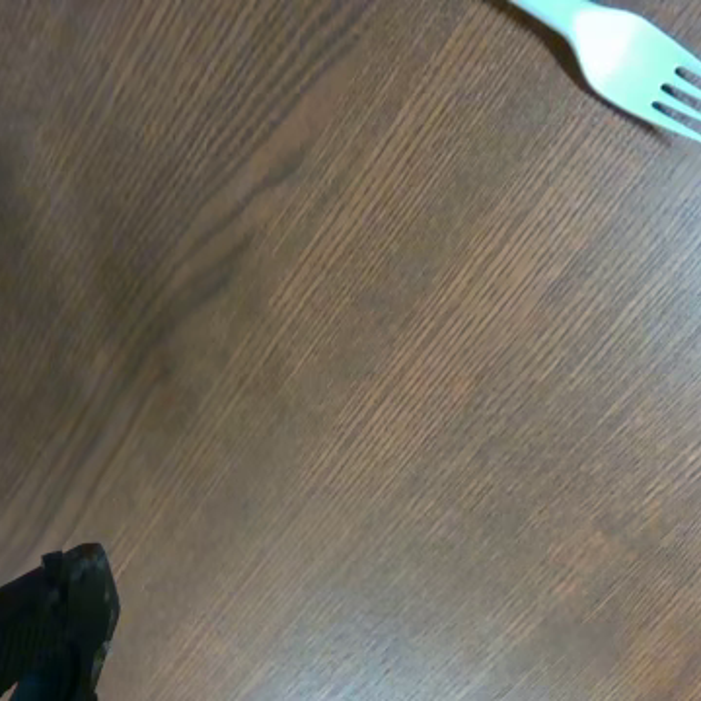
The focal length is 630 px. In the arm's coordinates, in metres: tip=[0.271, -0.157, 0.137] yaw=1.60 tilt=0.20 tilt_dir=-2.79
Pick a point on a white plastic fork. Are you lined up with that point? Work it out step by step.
White plastic fork: pixel (629, 57)
Going straight down, the gripper lands at: (446, 348)
Gap right in the picture: about 0.058 m
Gap up in the picture: about 0.100 m
Picture right, in the arm's axes = (cos(yaw), sin(yaw)) = (cos(1.60), sin(1.60)) = (-0.029, 1.000)
Picture up, in the arm's axes = (-sin(yaw), cos(yaw)) = (-1.000, -0.029)
Move = gap right * picture right + gap up * picture up = 0.058 * (-0.029, 1.000) + 0.100 * (-1.000, -0.029) = (-0.102, 0.055) m
Target = tip + move = (0.271, -0.157) + (-0.102, 0.055) = (0.169, -0.102) m
Distance to move = sqrt((-0.102)^2 + 0.055^2) = 0.116 m
Lined up (within 0.02 m)? 0.116 >= 0.02, so no
